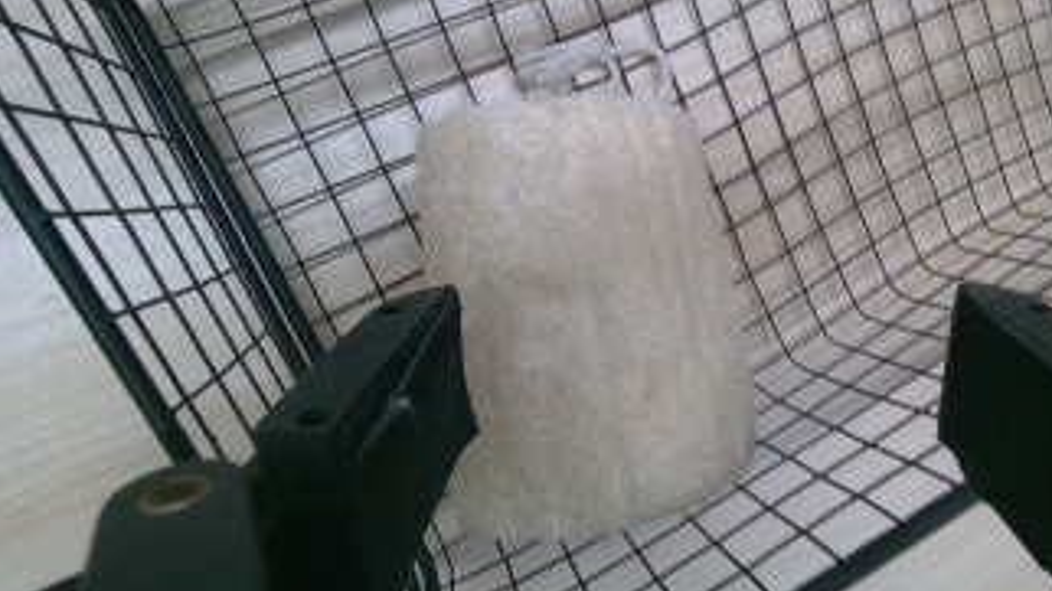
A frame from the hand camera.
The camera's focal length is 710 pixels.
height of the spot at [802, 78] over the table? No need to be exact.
0 millimetres.

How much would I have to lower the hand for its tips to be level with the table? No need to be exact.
74 millimetres.

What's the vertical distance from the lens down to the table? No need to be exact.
176 millimetres.

